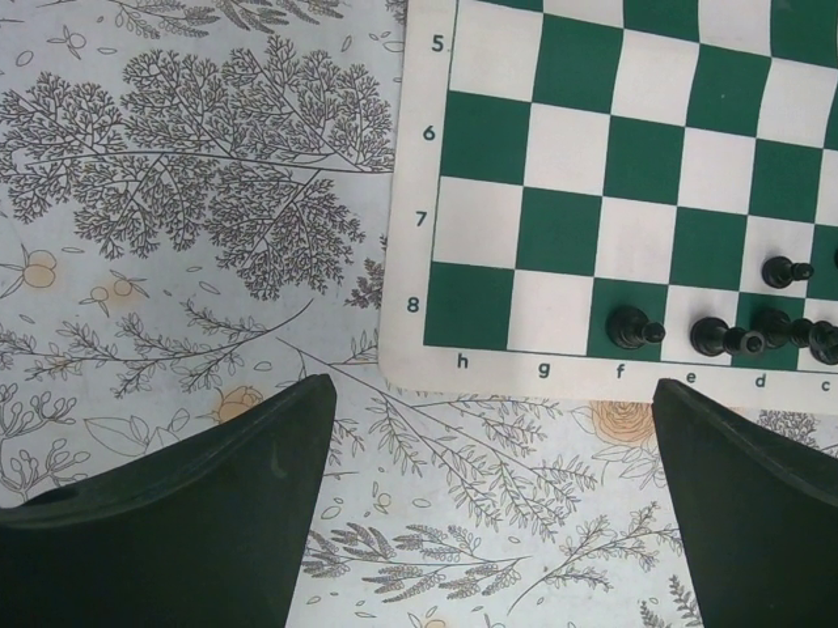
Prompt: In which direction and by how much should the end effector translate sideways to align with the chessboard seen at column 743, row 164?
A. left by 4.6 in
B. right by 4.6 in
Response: B

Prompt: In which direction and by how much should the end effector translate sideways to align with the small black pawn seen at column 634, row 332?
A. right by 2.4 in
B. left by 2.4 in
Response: A

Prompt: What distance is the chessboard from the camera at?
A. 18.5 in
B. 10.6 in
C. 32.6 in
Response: B

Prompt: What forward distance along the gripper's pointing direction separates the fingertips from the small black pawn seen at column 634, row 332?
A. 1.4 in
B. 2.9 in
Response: B

